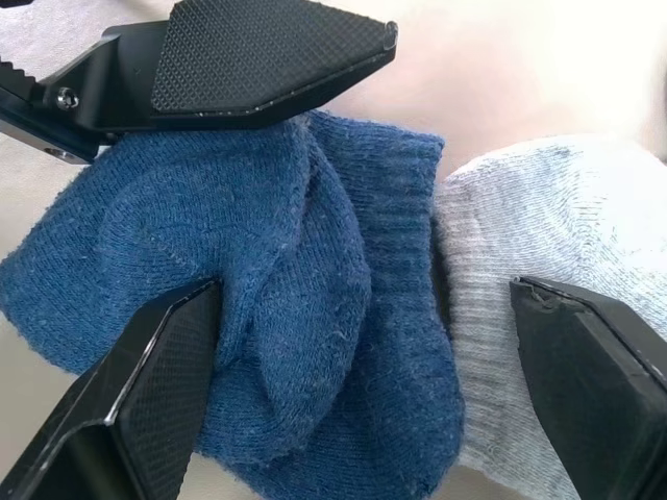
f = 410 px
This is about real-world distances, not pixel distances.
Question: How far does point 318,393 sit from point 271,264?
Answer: About 0.029 meters

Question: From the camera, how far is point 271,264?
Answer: About 0.090 meters

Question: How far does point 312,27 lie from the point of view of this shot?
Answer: About 0.078 meters

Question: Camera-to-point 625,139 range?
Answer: About 0.128 meters

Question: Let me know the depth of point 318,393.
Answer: About 0.083 meters

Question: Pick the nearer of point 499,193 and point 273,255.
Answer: Point 273,255

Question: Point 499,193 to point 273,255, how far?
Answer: About 0.065 meters

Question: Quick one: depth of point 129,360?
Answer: About 0.065 meters

